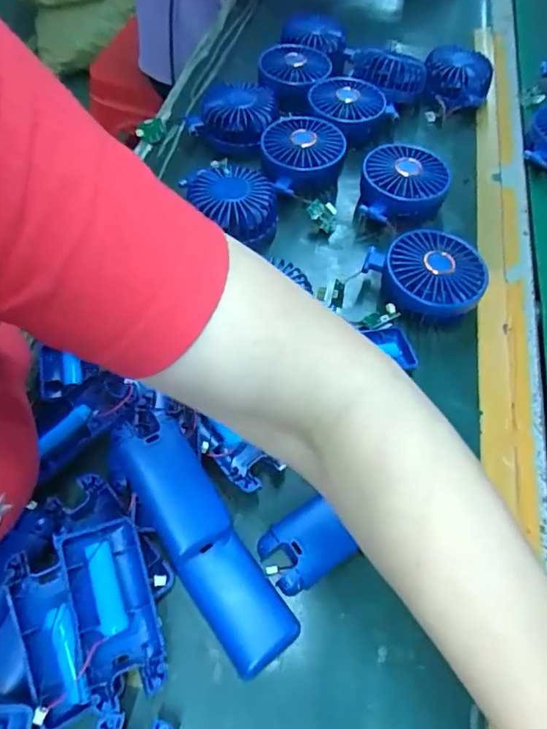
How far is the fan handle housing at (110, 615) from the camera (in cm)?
30.5
